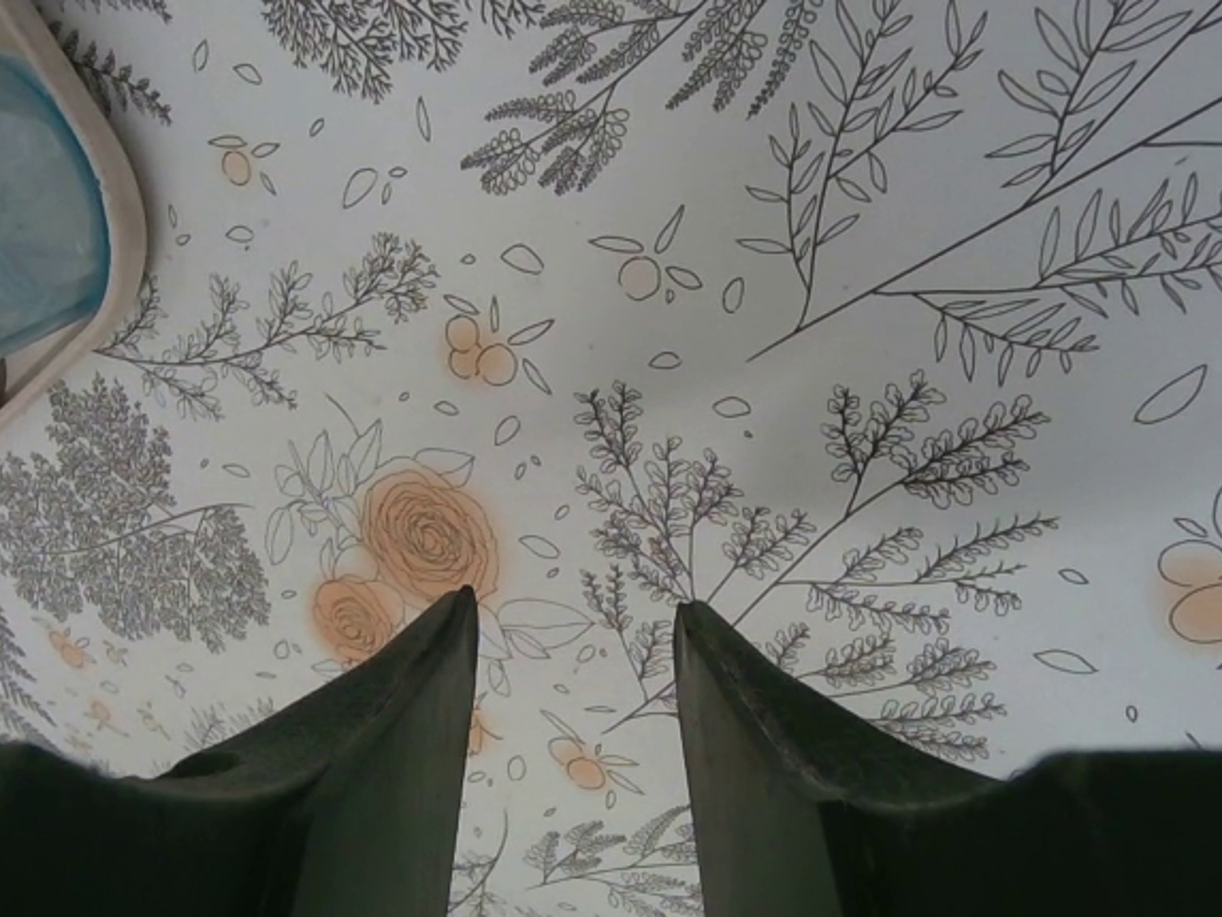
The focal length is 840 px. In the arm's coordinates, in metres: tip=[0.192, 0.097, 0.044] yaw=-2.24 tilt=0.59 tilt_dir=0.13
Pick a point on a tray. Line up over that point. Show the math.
Tray: at (124, 235)
Going straight down, the gripper lands at: (647, 533)
Error right in the picture ≈ -0.119 m
Error up in the picture ≈ 0.056 m
Picture right, in the arm's axes = (cos(yaw), sin(yaw)) = (cos(-2.24), sin(-2.24)) = (-0.620, -0.784)
Picture up, in the arm's axes = (-sin(yaw), cos(yaw)) = (0.784, -0.620)
Move = error right × picture right + error up × picture up = -0.119 × (-0.620, -0.784) + 0.056 × (0.784, -0.620) = (0.118, 0.059) m
New position = tip + move = (0.192, 0.097) + (0.118, 0.059) = (0.310, 0.156) m
Distance to move = √(0.118² + 0.059²) = 0.132 m
Lined up before the move (within 0.02 m)? 0.132 ≥ 0.02, so no
